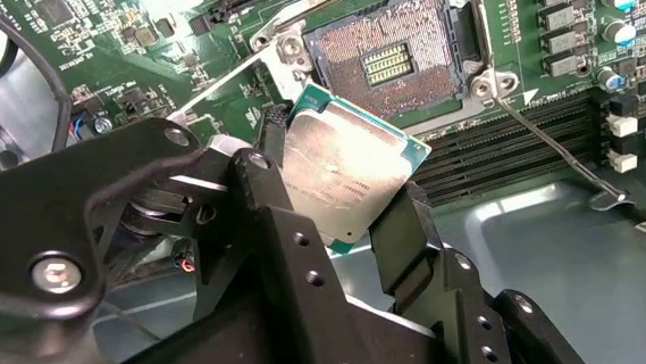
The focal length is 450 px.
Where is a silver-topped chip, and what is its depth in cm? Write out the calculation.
Pixel: (343, 176)
Edge pixels: (287, 120), (388, 203)
Size in the image = sqrt((388 - 287)**2 + (203 - 120)**2) = 131 px
Actual size ~ 4.5 cm
Distance from the camera = focal length * actual size / size in the image = 450 * 4.5 / 131 = 15.5 cm
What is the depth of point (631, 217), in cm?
20.1
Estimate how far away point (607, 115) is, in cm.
19.2
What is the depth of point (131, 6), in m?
0.183
